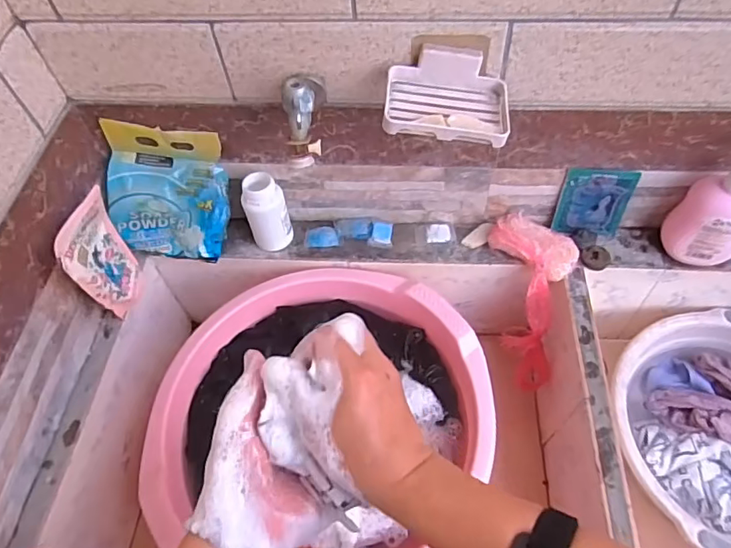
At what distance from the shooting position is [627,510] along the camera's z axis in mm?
540

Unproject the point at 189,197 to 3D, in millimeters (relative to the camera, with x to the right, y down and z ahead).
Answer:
(-237, -103, 709)

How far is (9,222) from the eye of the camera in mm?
550

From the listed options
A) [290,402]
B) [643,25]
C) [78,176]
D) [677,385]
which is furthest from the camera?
[677,385]

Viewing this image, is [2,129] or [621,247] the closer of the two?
[2,129]

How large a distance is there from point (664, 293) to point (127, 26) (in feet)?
2.525

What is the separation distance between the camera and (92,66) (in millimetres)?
590

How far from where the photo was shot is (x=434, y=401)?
667mm

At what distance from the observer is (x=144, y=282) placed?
0.751 meters

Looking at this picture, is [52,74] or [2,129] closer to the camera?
[2,129]

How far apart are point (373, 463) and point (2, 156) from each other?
0.487m

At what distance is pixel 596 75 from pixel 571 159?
0.124 meters

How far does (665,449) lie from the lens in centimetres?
69.0

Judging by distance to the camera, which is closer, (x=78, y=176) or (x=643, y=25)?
(x=643, y=25)

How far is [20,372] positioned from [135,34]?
1.260 ft

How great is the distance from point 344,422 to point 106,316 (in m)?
0.499

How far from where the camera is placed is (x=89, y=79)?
0.606 m

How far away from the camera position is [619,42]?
513 mm

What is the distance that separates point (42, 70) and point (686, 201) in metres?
0.789

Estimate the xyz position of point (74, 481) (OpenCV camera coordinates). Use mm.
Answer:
(-339, 242, 629)

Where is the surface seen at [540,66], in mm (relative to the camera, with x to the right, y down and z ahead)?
(185, -219, 542)

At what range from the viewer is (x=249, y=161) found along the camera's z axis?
0.701 m

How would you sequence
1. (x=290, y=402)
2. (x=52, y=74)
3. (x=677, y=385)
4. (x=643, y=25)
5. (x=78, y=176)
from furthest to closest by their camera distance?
(x=677, y=385) → (x=78, y=176) → (x=52, y=74) → (x=643, y=25) → (x=290, y=402)
